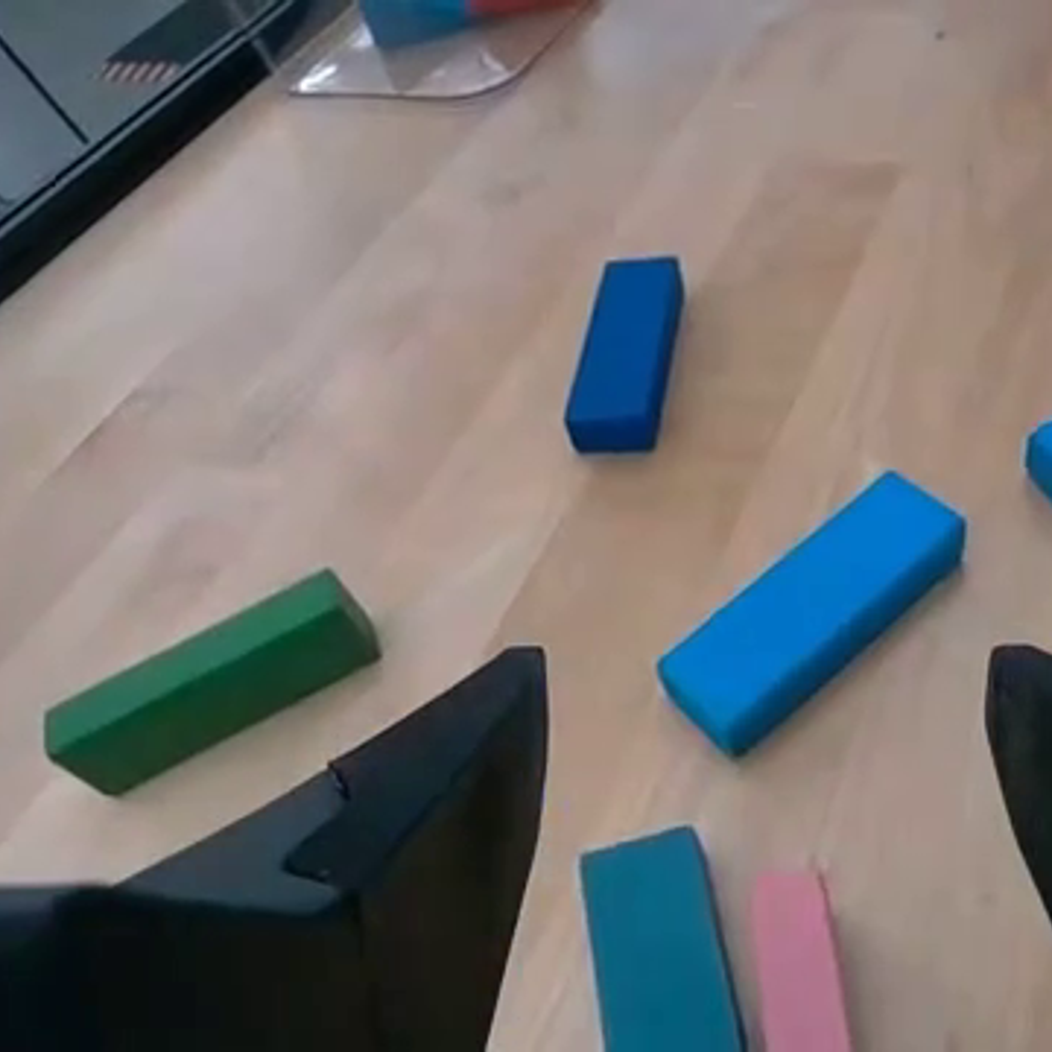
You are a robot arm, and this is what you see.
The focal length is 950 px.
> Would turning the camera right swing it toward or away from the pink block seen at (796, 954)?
toward
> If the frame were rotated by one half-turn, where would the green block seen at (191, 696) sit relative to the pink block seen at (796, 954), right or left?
right
